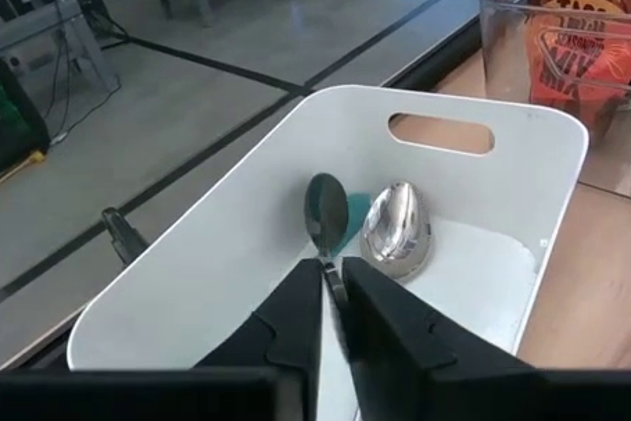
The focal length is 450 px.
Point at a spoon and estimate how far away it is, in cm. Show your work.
Location: (397, 232)
Edge pixels: (366, 217), (430, 243)
Size in the image = sqrt((430 - 366)^2 + (243 - 217)^2) = 69 px
True size: about 3.8 cm
Depth = focal length * true size / size in the image = 450 * 3.8 / 69 = 24.8 cm
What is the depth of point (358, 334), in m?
0.088
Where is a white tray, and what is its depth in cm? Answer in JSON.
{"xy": [190, 288], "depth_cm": 20.5}
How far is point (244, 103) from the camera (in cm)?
228.6
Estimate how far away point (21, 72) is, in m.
2.975
